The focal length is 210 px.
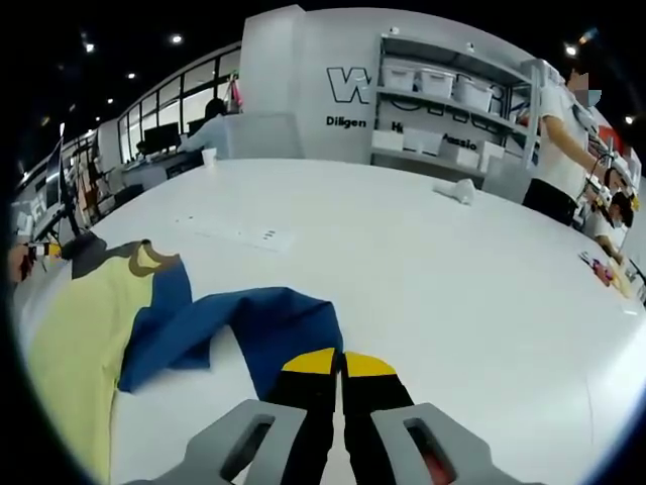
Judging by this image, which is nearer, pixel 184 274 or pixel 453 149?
pixel 184 274

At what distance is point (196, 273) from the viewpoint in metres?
0.233

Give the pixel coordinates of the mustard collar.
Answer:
(141, 262)

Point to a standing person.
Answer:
(560, 141)

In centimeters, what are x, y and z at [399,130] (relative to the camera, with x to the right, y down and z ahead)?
(70.2, -131.7, 196.4)

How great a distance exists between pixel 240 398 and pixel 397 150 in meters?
1.915

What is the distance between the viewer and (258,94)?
6.226 ft

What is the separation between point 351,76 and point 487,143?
5.139 feet

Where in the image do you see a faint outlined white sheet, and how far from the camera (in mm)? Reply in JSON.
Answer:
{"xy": [238, 232], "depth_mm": 316}

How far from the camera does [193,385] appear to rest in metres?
0.123

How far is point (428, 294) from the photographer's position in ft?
0.740

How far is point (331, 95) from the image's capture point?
6.313ft

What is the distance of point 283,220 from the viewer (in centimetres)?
35.5

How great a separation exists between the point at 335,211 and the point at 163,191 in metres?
0.623

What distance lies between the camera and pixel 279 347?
0.525ft

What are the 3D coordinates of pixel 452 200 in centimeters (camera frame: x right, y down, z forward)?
(32.9, -14.5, 51.7)

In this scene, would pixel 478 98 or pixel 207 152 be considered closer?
pixel 207 152

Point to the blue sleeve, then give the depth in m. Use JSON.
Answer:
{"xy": [253, 327], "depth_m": 0.173}

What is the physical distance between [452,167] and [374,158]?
0.841 m

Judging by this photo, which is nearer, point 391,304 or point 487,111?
point 391,304

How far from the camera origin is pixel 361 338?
0.585 feet
